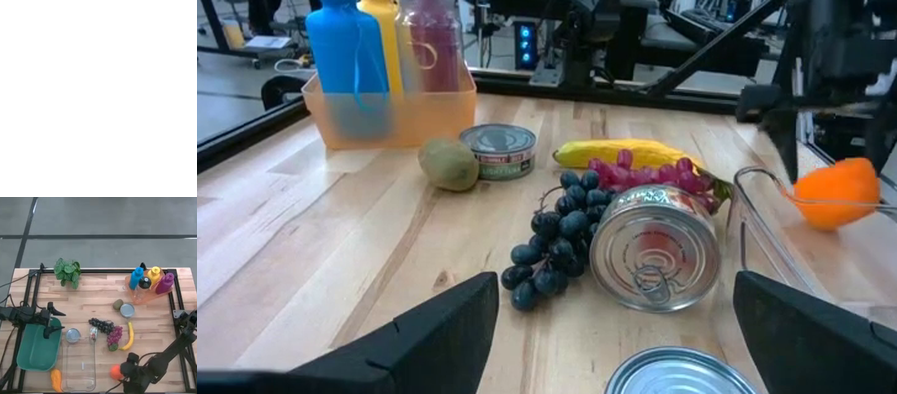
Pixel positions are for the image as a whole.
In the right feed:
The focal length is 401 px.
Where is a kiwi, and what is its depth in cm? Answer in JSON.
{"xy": [450, 164], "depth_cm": 38.5}
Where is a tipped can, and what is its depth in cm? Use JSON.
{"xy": [654, 249], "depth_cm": 24.9}
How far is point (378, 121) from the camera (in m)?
0.46
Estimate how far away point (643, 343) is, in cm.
26.2
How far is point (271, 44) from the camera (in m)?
3.54
